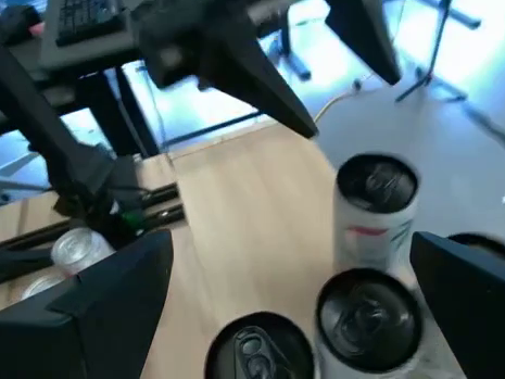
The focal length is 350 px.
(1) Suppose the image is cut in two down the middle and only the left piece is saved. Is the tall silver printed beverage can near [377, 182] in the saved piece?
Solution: no
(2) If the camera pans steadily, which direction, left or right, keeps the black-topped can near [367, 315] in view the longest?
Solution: right
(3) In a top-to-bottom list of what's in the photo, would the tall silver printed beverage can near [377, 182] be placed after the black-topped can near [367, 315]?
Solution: no
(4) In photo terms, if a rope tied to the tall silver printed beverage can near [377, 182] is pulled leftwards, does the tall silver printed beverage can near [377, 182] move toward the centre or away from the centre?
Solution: toward the centre
